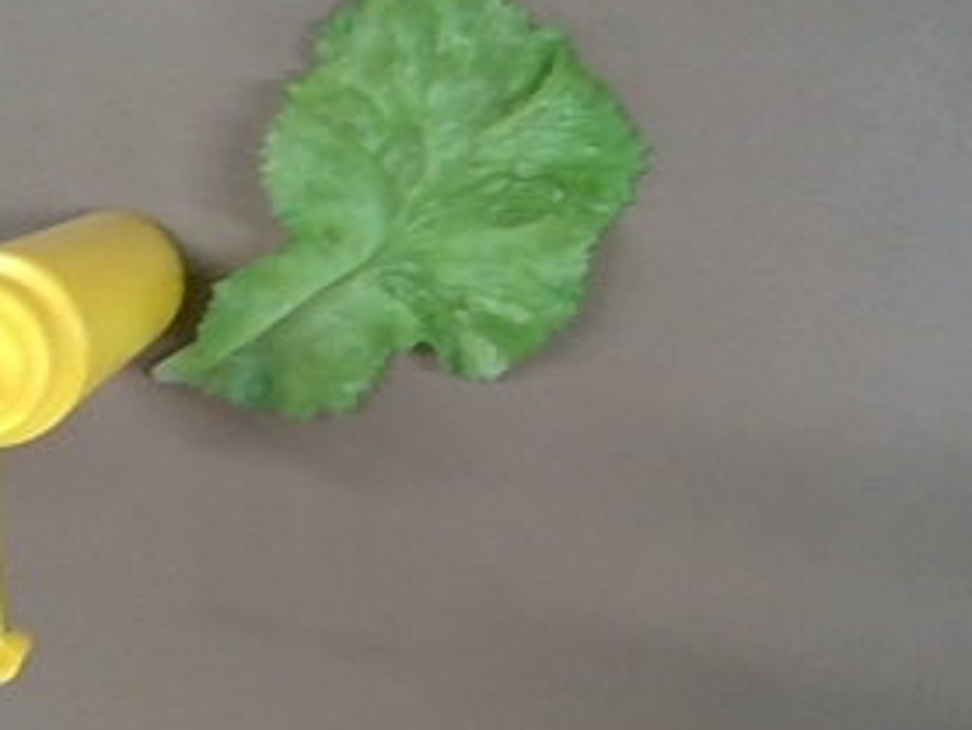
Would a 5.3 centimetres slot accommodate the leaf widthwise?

no

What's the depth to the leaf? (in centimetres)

I'd say 42.9 centimetres.

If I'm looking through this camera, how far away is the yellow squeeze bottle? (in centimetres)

Estimated at 30.7 centimetres.

